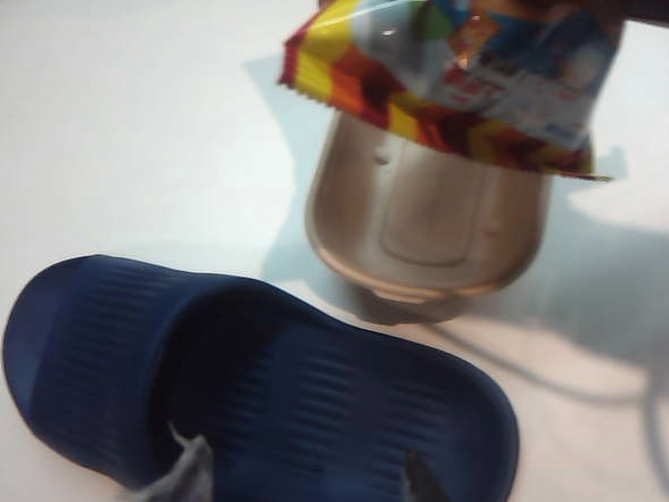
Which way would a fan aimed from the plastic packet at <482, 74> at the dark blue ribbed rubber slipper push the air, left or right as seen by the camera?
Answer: left
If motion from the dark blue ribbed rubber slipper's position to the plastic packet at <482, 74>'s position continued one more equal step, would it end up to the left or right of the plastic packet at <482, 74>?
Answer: right
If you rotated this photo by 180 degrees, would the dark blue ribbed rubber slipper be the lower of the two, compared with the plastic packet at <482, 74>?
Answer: no
